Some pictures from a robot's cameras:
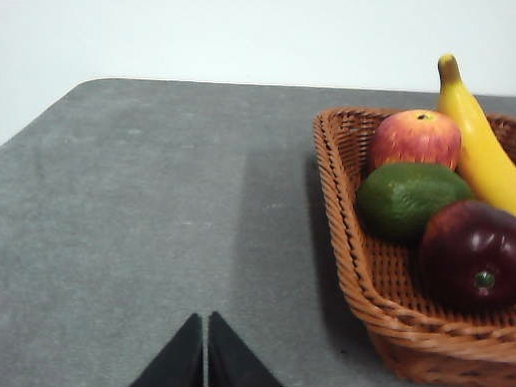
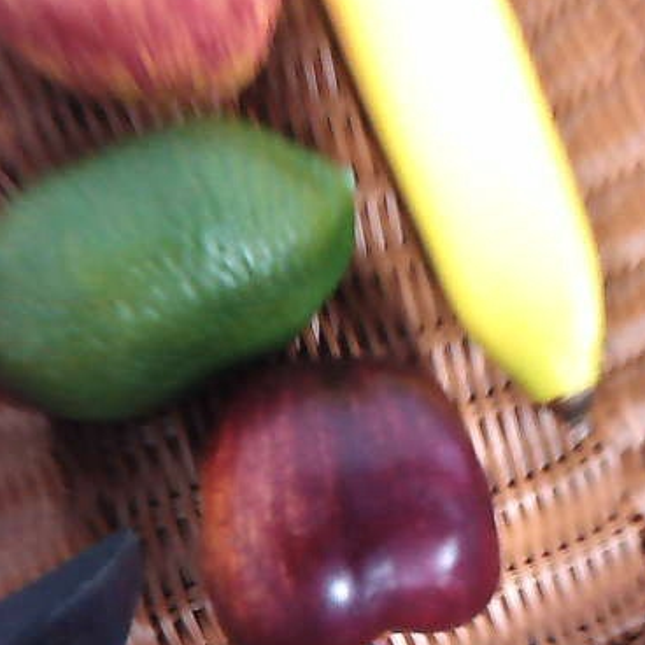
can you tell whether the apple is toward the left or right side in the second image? left
